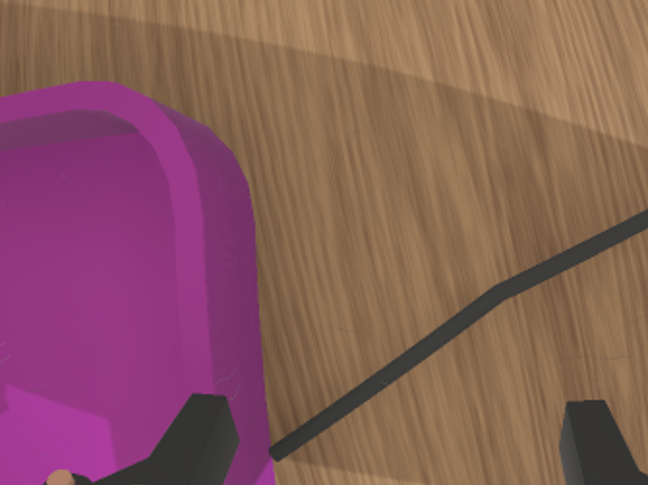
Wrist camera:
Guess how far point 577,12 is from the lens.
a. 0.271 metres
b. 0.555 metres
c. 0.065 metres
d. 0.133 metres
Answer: d.
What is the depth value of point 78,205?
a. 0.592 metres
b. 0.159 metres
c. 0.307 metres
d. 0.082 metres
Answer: b.
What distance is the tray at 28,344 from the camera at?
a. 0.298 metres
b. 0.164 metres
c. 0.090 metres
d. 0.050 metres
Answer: b.
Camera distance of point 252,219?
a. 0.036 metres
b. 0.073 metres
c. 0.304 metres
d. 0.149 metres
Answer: d.
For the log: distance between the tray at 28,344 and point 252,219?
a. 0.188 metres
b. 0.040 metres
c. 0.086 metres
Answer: c.
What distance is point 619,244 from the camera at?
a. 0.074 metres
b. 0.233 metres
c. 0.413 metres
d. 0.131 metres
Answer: d.
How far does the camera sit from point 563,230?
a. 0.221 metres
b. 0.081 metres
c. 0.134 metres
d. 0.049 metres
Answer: c.
